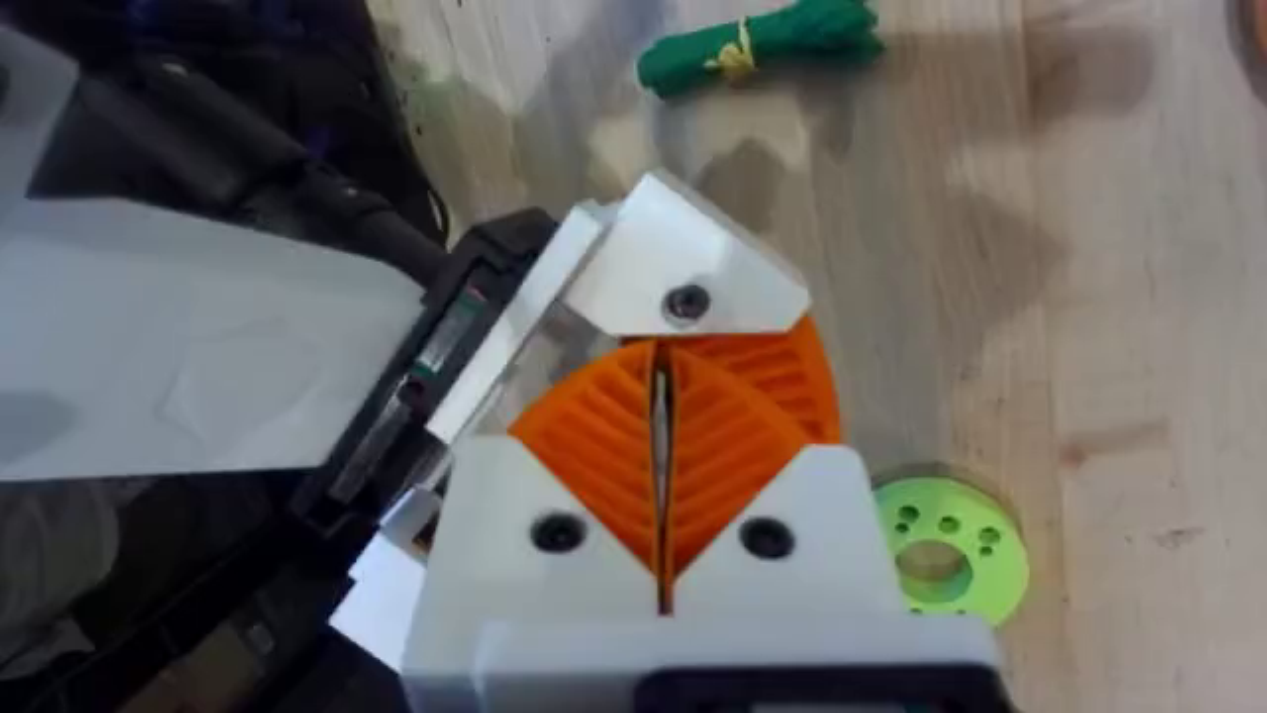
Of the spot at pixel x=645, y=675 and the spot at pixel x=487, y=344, the spot at pixel x=645, y=675 is higher.
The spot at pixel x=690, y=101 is 0 mm above the table.
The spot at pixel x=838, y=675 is 286 mm above the table.
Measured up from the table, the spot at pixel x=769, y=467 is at 248 mm.
